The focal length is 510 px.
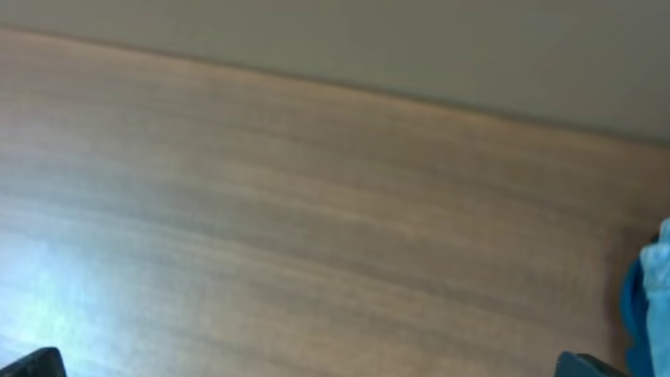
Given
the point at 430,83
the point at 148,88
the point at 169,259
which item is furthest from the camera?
the point at 148,88

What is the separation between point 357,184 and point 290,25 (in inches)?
7.48

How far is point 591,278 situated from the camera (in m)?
0.47

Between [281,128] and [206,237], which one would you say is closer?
[206,237]

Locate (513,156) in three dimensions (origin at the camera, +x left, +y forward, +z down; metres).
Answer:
(-0.191, 0.548, -0.034)

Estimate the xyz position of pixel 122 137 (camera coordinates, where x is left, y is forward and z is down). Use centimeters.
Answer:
(24.1, 56.4, -5.7)

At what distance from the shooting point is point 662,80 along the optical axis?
48.3 centimetres

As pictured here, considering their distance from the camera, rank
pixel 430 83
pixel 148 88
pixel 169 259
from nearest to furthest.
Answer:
pixel 169 259, pixel 430 83, pixel 148 88

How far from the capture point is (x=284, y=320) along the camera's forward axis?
448 mm

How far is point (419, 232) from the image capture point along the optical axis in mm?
497

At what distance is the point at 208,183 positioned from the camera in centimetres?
52.9

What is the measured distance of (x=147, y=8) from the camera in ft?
1.93

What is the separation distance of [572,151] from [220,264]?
38.9cm

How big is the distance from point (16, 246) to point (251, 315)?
0.821 ft

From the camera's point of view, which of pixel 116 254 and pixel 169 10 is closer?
pixel 116 254

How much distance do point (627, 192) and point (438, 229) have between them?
0.663 ft

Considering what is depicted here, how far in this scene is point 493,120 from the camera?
57.6 cm

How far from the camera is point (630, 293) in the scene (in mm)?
444

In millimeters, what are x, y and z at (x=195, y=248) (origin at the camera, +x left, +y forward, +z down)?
(135, 487, 58)

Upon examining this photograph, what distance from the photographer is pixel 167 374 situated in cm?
42.1

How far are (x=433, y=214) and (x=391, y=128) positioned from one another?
0.12m

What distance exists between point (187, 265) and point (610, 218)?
1.362 ft

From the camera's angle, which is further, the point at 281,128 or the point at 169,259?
the point at 281,128
